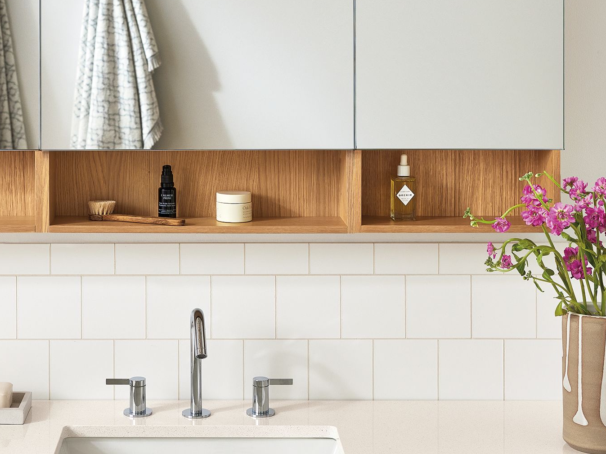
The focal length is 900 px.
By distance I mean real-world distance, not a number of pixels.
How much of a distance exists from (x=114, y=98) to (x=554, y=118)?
2.76ft

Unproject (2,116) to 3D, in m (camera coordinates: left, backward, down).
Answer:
(0.57, -1.67, -0.21)

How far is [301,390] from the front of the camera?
1973 mm

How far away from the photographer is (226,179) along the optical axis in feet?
6.26

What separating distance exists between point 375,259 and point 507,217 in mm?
284

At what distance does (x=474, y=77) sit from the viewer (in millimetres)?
1750

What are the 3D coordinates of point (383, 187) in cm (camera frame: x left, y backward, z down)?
(-17, -195, -9)

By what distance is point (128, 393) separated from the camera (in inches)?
76.4

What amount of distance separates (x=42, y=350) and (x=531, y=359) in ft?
3.41

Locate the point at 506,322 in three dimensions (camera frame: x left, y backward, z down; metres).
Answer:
(-0.43, -2.01, 0.20)

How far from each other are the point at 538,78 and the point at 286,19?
0.49 m

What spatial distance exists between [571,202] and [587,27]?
365mm

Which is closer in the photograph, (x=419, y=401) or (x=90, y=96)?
(x=90, y=96)

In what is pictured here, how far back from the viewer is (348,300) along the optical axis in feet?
6.46

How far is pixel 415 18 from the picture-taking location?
1727mm

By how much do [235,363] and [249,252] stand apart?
0.78 feet

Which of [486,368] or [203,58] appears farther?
[486,368]

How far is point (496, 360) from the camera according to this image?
6.59ft

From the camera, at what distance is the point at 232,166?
1903 millimetres

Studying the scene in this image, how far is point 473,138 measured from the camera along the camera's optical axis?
5.79 ft
